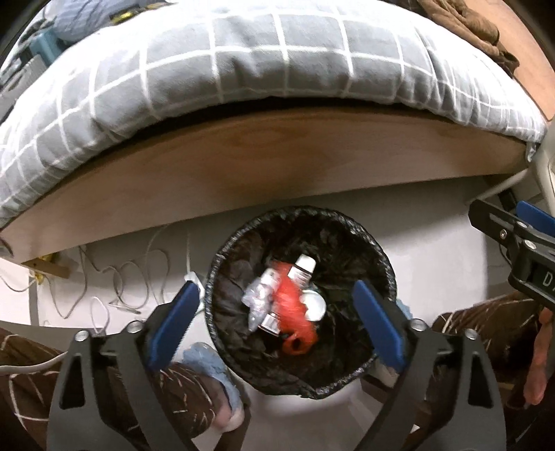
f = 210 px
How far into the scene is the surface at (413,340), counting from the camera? 61 millimeters.
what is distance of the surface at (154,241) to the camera 561 millimeters.
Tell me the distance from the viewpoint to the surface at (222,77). 111 millimeters.
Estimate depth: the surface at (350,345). 298 millimeters.
